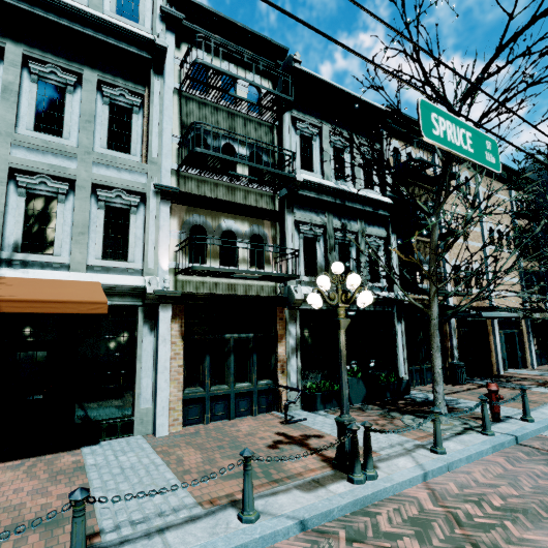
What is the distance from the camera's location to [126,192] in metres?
8.32

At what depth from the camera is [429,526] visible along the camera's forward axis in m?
4.46

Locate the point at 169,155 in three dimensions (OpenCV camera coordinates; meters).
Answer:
(-2.92, -3.27, 9.01)

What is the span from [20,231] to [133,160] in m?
3.34

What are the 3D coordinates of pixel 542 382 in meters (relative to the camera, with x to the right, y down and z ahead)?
(11.64, 4.73, 15.17)

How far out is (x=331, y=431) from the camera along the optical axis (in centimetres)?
793

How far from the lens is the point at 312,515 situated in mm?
4392

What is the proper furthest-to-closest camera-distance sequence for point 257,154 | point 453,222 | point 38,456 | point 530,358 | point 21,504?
point 530,358
point 453,222
point 257,154
point 38,456
point 21,504

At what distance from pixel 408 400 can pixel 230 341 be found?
21.6 feet

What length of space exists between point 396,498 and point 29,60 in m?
11.9

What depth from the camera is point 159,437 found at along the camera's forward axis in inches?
293

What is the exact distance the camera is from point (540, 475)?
6.09 m

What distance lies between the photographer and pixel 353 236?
1254 cm

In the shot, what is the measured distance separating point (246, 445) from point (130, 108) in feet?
30.0

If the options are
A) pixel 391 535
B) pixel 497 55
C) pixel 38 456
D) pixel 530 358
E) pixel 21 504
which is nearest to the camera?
pixel 391 535

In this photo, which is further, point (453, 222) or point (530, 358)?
point (530, 358)

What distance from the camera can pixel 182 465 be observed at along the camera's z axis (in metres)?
5.95

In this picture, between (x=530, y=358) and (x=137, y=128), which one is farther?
(x=530, y=358)

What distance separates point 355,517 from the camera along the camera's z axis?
4629 mm

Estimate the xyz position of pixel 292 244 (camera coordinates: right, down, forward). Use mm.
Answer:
(551, -947, 10760)

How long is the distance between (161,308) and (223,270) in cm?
179

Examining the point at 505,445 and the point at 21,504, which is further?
the point at 505,445

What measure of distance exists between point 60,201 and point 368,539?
8.54 m
